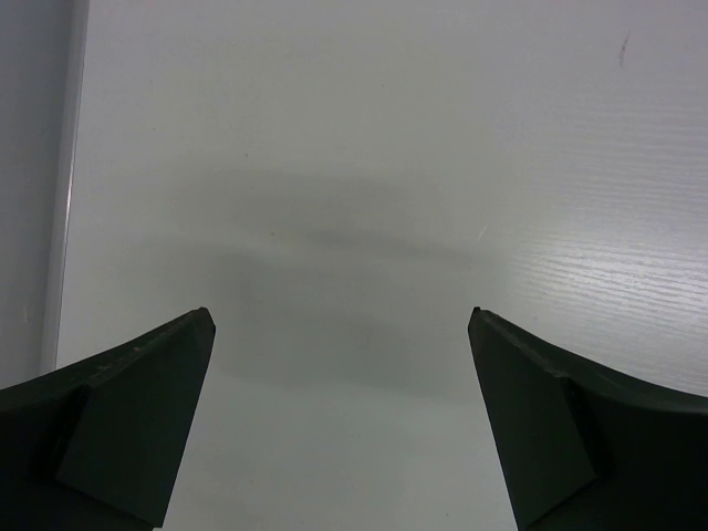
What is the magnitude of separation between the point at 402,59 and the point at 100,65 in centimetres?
21.2

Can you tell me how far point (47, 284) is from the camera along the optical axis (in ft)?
1.07

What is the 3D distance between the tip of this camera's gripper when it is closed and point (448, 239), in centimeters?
11.1

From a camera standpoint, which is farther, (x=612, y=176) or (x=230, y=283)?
(x=230, y=283)

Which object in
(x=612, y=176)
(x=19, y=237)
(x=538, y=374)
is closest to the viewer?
(x=538, y=374)

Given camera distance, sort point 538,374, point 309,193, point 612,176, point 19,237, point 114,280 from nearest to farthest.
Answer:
point 538,374, point 612,176, point 309,193, point 114,280, point 19,237

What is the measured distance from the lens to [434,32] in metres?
0.24

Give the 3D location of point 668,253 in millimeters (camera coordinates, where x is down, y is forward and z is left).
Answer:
(-6, 212, -153)

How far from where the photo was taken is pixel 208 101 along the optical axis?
27.6 cm

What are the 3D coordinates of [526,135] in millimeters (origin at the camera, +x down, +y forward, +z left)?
(-69, 227, -89)

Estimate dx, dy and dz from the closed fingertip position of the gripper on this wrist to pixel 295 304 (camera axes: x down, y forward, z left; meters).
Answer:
(0.005, 0.114, 0.031)

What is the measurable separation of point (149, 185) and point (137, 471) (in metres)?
0.23

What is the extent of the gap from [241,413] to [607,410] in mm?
246

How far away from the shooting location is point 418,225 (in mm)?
243

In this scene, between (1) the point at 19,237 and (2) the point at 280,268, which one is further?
(1) the point at 19,237

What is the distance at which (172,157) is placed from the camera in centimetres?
28.4

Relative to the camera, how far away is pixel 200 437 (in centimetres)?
28.4

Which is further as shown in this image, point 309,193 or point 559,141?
point 309,193

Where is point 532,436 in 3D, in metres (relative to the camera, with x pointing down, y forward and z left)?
(0.039, 0.099, -0.040)

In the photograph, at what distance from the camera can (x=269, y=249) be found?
267 mm

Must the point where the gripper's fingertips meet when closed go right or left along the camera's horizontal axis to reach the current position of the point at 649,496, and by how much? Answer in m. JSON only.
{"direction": "right", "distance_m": 0.049}

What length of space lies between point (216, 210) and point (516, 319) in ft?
0.63

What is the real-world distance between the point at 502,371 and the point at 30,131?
0.37 meters

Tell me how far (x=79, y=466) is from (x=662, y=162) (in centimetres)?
25.7

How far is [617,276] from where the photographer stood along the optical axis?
21.8 cm

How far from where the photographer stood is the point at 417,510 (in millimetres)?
247

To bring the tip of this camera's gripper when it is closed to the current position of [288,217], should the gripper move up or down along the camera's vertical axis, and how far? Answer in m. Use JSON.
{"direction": "up", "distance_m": 0.048}
